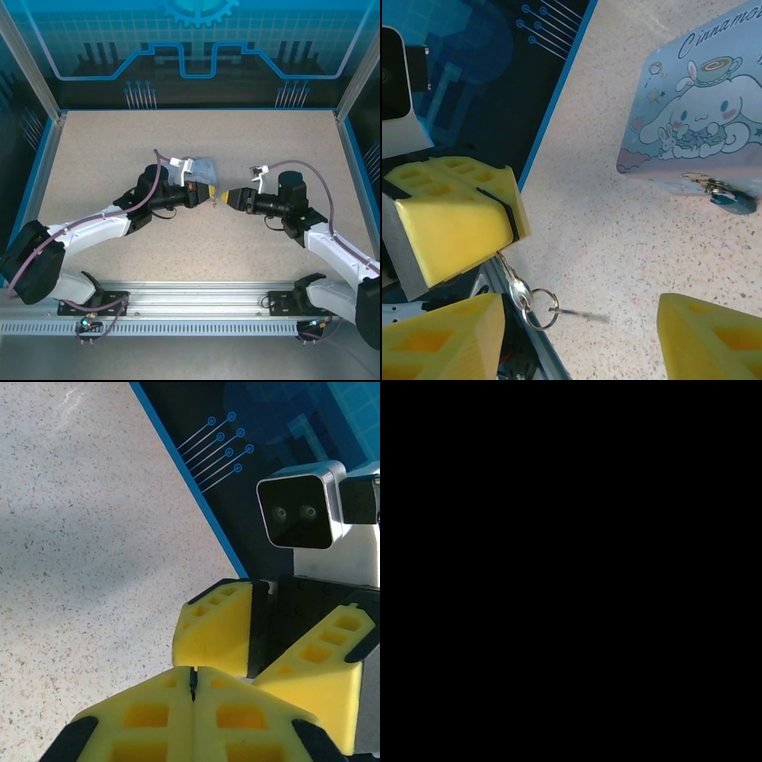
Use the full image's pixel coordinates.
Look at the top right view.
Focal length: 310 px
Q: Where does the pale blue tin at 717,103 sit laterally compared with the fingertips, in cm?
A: About 9.6 cm to the right, I think.
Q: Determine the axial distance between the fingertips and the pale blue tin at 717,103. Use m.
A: About 0.152 m along the axis.
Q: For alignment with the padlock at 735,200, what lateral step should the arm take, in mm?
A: From here, 120 mm to the right.
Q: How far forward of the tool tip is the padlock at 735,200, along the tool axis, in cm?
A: Close to 14.0 cm.
